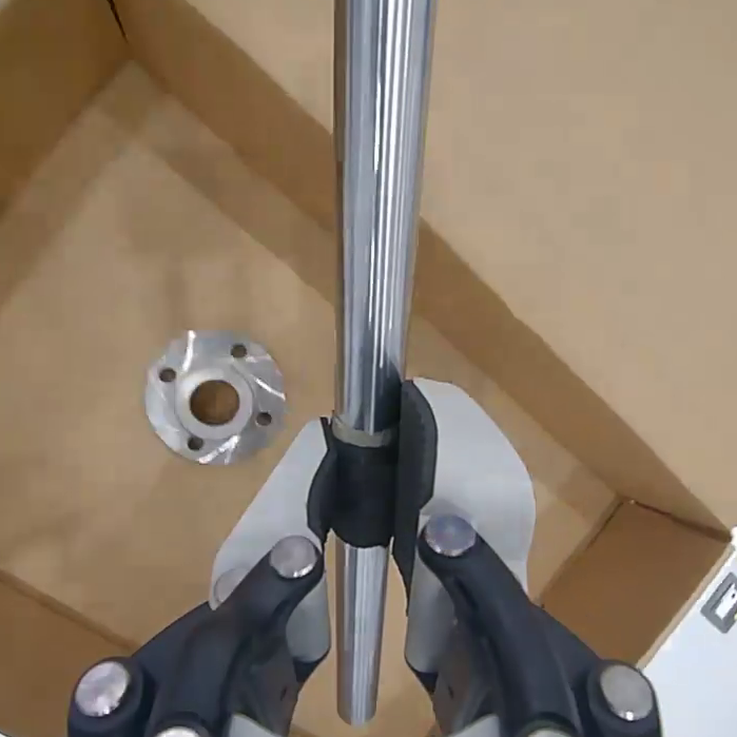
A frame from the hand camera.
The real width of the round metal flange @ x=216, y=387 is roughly 5.7 centimeters.
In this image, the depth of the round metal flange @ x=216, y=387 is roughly 21.9 centimeters.
